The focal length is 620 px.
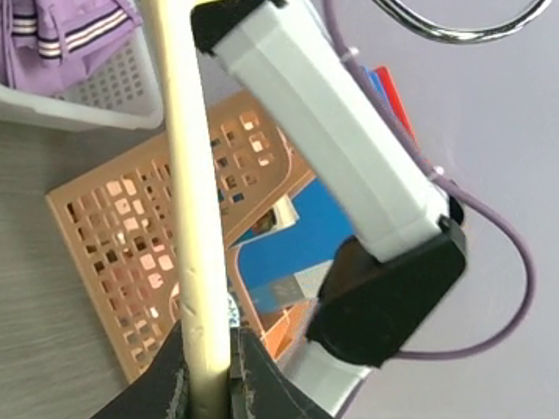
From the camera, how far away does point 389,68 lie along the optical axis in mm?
894

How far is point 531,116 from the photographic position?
0.816 m

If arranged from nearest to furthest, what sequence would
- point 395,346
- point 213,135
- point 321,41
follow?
point 321,41 → point 395,346 → point 213,135

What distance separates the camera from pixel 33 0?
543 millimetres

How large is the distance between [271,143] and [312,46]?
0.179 metres

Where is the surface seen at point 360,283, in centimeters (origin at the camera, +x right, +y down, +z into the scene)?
(5.3, 5.0, 41.3)

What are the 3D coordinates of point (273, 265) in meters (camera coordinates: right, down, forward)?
(-0.009, 0.073, 0.804)

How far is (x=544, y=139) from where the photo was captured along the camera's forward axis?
0.809m

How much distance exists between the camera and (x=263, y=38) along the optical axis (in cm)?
36.9

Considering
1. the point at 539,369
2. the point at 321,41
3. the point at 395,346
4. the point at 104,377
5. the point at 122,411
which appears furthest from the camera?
the point at 539,369

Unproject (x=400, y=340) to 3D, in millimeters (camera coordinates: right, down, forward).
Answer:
(82, 91, 426)

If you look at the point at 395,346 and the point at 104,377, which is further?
the point at 104,377

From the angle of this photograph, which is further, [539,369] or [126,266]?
[539,369]

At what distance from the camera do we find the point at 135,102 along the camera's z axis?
72.1 centimetres

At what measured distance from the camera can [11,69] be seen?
550 millimetres

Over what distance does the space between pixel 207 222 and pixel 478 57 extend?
80.2 centimetres

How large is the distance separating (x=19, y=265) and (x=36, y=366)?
10.1cm

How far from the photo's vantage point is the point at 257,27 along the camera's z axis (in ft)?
1.201

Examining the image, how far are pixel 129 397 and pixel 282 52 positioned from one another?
304 millimetres

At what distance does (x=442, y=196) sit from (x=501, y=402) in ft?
1.717

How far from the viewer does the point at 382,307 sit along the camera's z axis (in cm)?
41.6

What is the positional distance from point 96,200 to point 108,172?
35 mm

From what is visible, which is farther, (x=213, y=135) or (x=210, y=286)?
(x=213, y=135)
